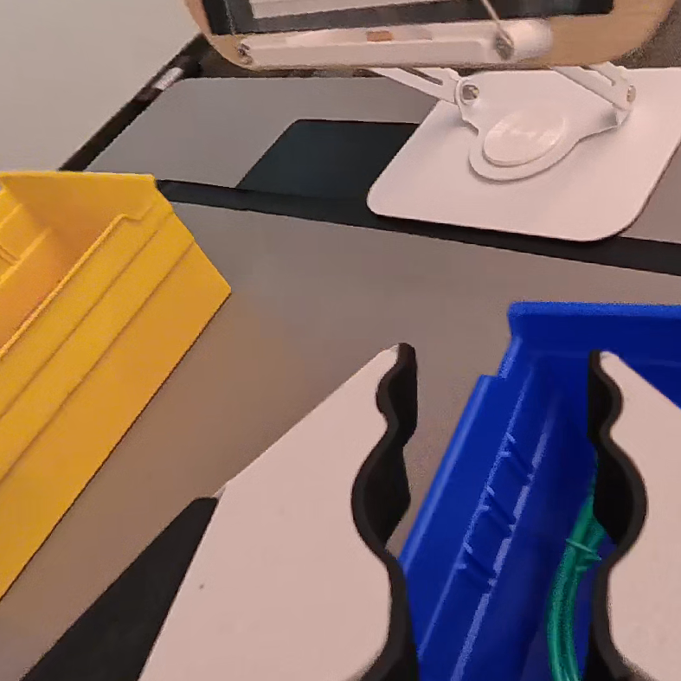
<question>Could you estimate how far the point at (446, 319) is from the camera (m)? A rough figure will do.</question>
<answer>0.44 m</answer>
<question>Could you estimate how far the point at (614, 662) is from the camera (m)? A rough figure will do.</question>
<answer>0.06 m</answer>
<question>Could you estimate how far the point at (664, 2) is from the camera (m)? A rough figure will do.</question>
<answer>0.28 m</answer>
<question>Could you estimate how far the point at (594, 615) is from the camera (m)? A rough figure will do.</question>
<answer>0.07 m</answer>
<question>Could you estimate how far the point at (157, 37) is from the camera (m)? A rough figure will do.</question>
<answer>3.30 m</answer>
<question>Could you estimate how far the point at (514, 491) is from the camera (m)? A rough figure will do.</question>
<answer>0.27 m</answer>
